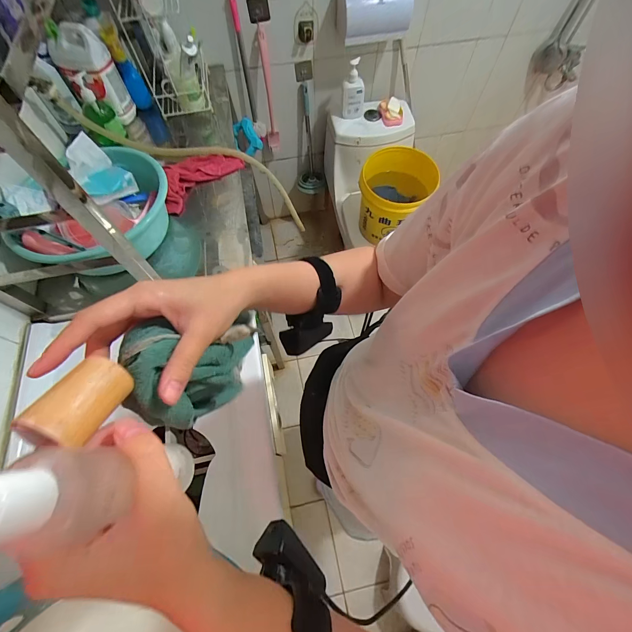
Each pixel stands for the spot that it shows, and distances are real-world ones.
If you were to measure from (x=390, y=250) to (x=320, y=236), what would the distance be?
1.651 m

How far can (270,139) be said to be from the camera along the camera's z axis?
140.9cm

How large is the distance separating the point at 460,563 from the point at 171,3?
3.866ft

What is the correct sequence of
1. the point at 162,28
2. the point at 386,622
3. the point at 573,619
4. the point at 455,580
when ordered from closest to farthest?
1. the point at 573,619
2. the point at 455,580
3. the point at 162,28
4. the point at 386,622

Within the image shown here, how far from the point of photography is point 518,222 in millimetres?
211

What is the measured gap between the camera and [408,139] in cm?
129.5

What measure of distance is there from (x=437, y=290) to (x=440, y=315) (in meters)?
0.021

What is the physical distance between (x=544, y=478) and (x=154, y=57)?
53.01 inches

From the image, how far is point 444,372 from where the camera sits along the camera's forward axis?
0.855 feet

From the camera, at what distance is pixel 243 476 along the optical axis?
2.585 ft

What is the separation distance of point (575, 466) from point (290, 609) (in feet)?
0.674

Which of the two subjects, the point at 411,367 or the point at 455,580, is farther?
the point at 411,367

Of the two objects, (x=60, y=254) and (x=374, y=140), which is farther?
(x=374, y=140)

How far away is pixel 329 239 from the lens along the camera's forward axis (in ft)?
6.518

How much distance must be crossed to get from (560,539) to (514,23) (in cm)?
172.8

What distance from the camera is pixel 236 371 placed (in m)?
0.289

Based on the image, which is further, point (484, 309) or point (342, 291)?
point (342, 291)

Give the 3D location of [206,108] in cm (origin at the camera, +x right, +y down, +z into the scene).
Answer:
(-34.8, -65.8, 99.9)

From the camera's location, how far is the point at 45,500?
12.6 cm

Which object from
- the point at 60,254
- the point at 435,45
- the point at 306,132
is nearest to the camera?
the point at 60,254

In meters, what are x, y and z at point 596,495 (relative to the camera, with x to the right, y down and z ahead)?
(0.128, 0.082, 0.144)

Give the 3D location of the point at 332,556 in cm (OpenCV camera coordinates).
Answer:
(6.2, 90.9, 118.9)

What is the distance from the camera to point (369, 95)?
54.21 inches
